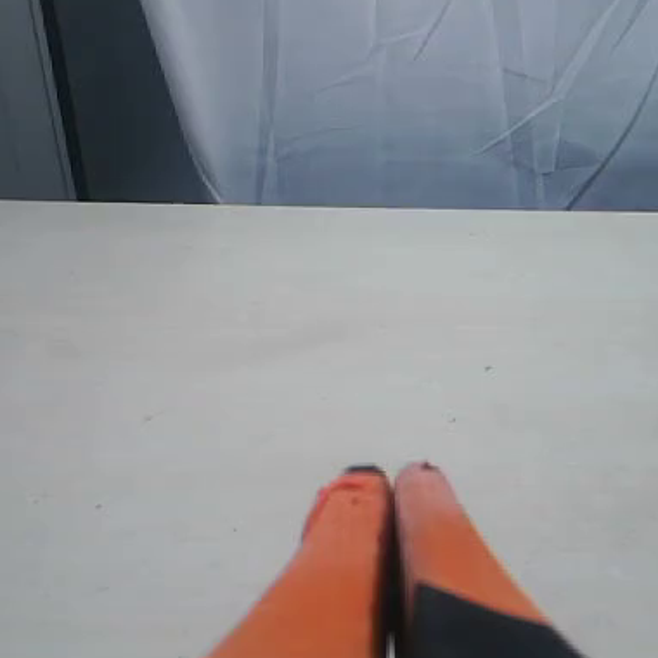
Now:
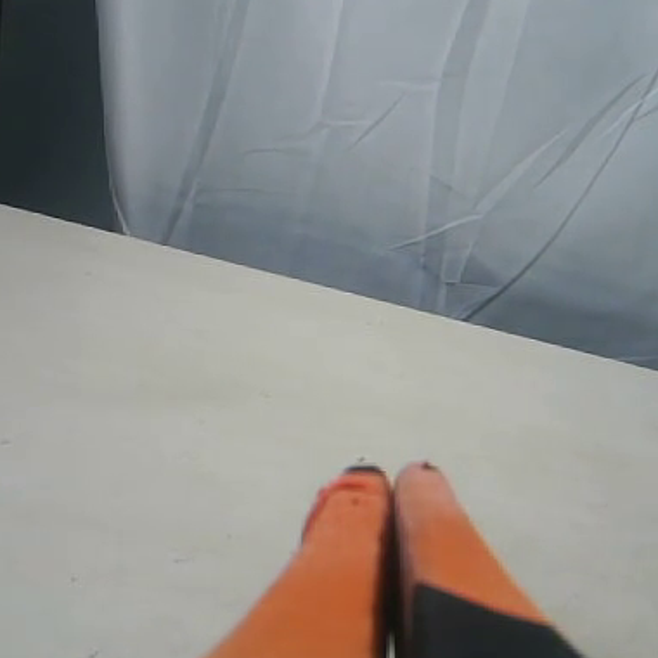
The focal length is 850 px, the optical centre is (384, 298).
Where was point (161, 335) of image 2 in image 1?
[270, 290]
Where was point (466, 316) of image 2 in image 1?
[568, 203]
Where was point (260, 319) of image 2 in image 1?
[361, 254]
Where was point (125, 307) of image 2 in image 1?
[231, 271]
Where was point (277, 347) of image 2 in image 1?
[383, 277]
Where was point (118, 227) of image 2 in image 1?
[210, 197]
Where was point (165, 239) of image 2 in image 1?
[257, 198]
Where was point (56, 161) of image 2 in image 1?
[141, 150]
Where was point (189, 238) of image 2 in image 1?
[279, 191]
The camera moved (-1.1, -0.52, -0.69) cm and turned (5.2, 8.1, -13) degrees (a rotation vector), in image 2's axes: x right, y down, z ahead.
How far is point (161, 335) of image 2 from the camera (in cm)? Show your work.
Match in image 1: (270, 290)
Lens distortion: small
Without the rotation = (270, 290) rotated by (-5.2, -8.1, 13) degrees = (141, 327)
Parallax in x = 141 - 161 = -20 px
Pixels from centre = 141 - 384 = -243 px
Depth = (focal length · move right - pixels from centre · move ahead) / parallax = (850 · (-1.1) - (-243) · (-0.69)) / (-20) = (-935 - 167.67) / (-20) = -1102.67 / (-20) = 55.1 cm
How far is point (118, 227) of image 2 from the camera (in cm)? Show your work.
Match in image 1: (210, 197)
Lens distortion: small
Without the rotation = (210, 197) rotated by (-5.2, -8.1, 13) degrees = (103, 220)
Parallax in x = 103 - 118 = -15 px
Pixels from centre = 103 - 384 = -281 px
Depth = (focal length · move right - pixels from centre · move ahead) / parallax = (850 · (-1.1) - (-281) · (-0.69)) / (-15) = (-935 - 193.89) / (-15) = -1128.89 / (-15) = 75.3 cm
